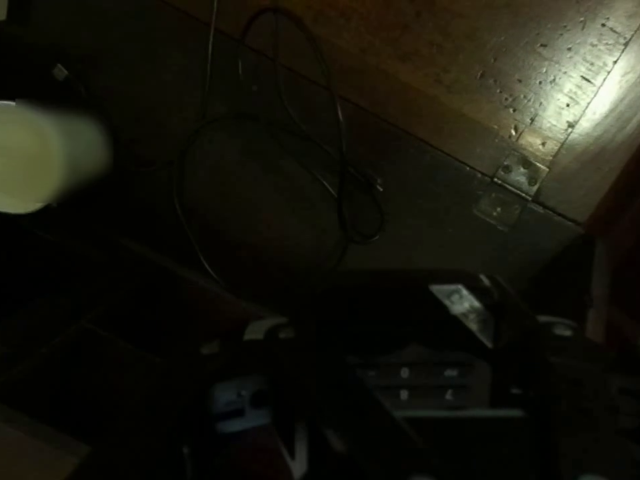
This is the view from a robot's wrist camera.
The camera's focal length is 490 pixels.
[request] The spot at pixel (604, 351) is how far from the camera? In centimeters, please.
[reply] It's roughly 12.4 centimeters from the lens.
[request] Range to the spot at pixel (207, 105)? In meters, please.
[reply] That's 0.461 meters.
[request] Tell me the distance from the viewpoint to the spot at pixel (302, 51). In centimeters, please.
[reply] Depth: 44.3 centimeters.
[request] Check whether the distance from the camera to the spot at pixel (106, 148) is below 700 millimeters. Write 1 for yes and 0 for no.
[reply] 1
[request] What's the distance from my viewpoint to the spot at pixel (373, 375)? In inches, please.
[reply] It's about 5.4 inches away.
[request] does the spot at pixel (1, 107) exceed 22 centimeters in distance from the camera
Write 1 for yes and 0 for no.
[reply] 1
